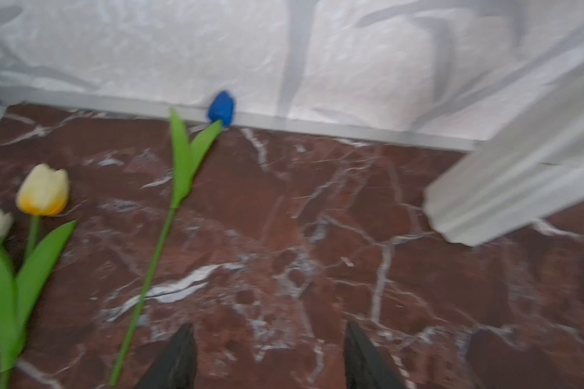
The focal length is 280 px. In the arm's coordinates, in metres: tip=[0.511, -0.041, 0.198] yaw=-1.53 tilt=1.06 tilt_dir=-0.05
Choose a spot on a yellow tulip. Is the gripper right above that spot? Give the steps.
Yellow tulip: pixel (42, 197)
Going straight down, the gripper lands at: (234, 364)
Gap right in the image ≈ -0.184 m
Gap up in the image ≈ 0.122 m
Image right, in the arm's axes = (cos(yaw), sin(yaw)) = (cos(-1.53), sin(-1.53)) = (0.041, -0.999)
Image up, in the arm's axes = (-sin(yaw), cos(yaw)) = (0.999, 0.041)
Move = gap right × image right + gap up × image up = -0.184 × (0.041, -0.999) + 0.122 × (0.999, 0.041) = (0.114, 0.189) m
New position = tip + move = (0.511, -0.041) + (0.114, 0.189) = (0.625, 0.148) m
Length of the move = √(0.114² + 0.189²) = 0.221 m
Lined up (within 0.02 m)? 0.221 ≥ 0.02, so no
